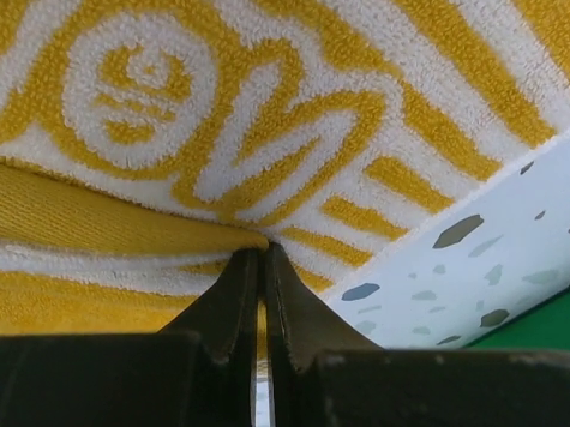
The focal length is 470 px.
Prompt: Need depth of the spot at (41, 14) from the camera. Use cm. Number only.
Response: 7.3

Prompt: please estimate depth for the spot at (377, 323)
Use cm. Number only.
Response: 22.1

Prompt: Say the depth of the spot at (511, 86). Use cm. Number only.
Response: 11.5

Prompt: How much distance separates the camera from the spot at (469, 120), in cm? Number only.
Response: 12.1

